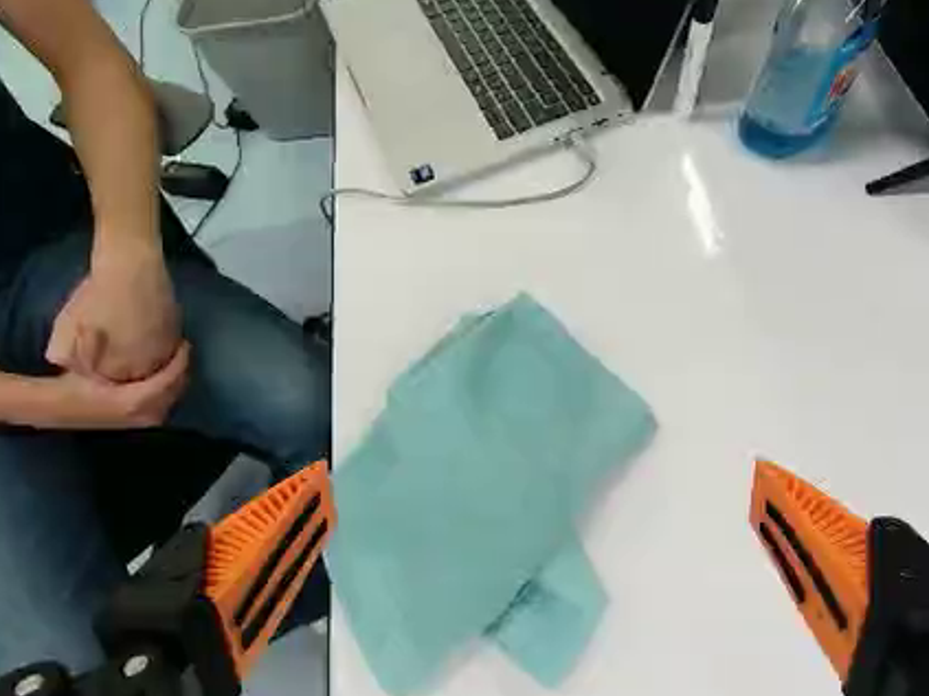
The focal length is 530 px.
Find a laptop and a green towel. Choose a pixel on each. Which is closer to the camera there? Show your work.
Laptop: at (486, 53), depth ≈ 51.6 cm
Green towel: at (497, 438), depth ≈ 33.7 cm
Depths: 33.7 < 51.6
Closer: green towel
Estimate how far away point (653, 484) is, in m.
0.343
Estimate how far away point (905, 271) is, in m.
0.401
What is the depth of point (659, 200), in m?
0.444
